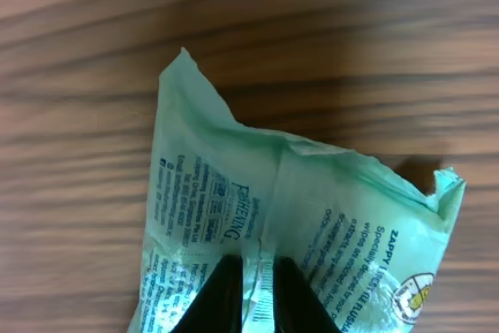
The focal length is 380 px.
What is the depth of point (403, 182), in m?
0.092
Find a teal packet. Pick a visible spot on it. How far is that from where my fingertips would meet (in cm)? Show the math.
Where the fingertips would meet: at (262, 276), depth ≈ 9.5 cm
Teal packet: at (262, 193), depth ≈ 9.2 cm
Forward = object depth − fingertip depth = 9.2 − 9.5 = -0.3 cm
Right of the fingertips ≈ 0.0 cm
Down from the fingertips ≈ -2.2 cm
Distance = √(forward² + right² + down²) = √((-0.3)² + 0.0² + (-2.2)²) = 2.2 cm
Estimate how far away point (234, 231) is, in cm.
9.4
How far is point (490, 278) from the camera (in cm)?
11.3
